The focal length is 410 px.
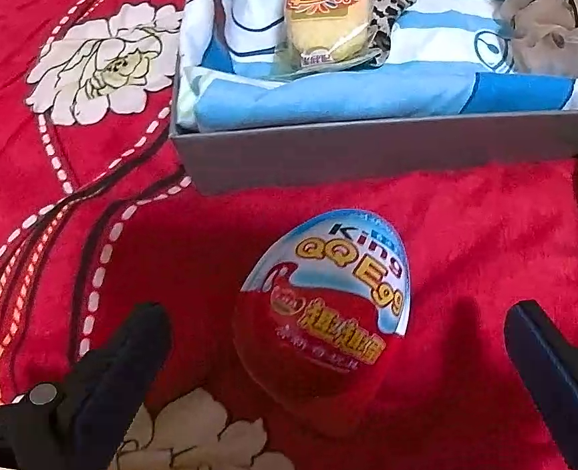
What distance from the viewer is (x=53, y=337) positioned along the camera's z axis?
12.8 centimetres

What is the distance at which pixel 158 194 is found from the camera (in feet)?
0.52

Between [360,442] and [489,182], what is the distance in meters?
0.11

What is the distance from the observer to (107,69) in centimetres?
18.5

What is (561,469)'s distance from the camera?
102mm

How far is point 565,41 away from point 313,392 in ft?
0.68

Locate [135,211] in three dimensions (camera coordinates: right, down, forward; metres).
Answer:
(-0.058, -0.008, 0.148)

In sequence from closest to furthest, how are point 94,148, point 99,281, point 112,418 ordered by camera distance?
point 112,418
point 99,281
point 94,148

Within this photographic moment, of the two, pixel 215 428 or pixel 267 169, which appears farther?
pixel 267 169

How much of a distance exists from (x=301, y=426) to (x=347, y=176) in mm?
94

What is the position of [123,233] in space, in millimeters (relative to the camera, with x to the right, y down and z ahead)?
(-61, 1, 143)

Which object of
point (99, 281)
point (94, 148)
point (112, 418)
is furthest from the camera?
point (94, 148)

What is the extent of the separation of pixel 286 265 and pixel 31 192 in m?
0.12

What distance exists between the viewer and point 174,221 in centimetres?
15.1

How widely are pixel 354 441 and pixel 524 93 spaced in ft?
0.46

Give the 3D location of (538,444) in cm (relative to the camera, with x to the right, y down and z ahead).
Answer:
(8.1, 7.5, 10.8)

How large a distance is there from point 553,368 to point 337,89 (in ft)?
0.34

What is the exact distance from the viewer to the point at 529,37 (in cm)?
17.4

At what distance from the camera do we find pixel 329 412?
0.394 feet

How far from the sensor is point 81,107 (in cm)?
17.5

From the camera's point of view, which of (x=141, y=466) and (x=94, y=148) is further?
(x=94, y=148)

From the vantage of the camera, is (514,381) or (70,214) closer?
(514,381)

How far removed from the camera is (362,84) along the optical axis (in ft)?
0.42
